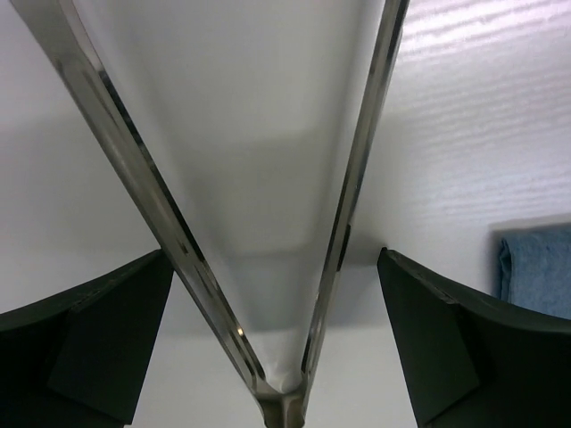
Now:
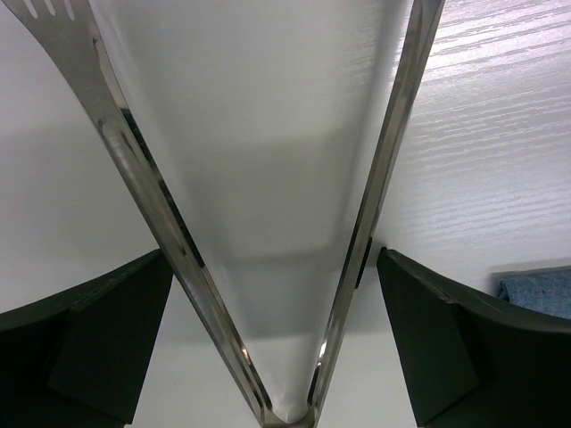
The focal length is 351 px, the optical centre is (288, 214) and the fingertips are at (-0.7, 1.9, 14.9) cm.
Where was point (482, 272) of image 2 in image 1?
[482, 230]
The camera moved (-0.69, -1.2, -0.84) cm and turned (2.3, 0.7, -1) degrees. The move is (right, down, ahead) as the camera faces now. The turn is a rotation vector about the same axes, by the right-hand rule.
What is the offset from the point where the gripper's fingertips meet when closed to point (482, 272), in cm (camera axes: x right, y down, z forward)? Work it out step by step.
Same point in image 1: (482, 230)
Lens distortion: small
Without the rotation = (482, 230) rotated by (-2.3, -0.7, 1) degrees = (477, 247)
Parallax in y = 247 - 272 = -25 px
Pixels from centre = 247 - 214 = 33 px
Depth = (focal length × move down - pixels from centre × move ahead) / parallax = (351 × (-1.2) - 33 × (-0.84)) / (-25) = (-421.2 - (-27.72)) / (-25) = -393.48 / (-25) = 15.7 cm
Right of the camera = (x - centre x) × depth / focal length = (482 - 288) × 15.7 / 351 = 8.7 cm
Down from the camera = (y - centre y) × depth / focal length = (272 - 214) × 15.7 / 351 = 2.6 cm
Offset = (right, down, depth) - fingertips = (8.7, 2.6, 15.7) - (-0.7, 1.9, 14.9) = (9.4, 0.7, 0.8) cm
Would the fingertips close on that exact spot? no
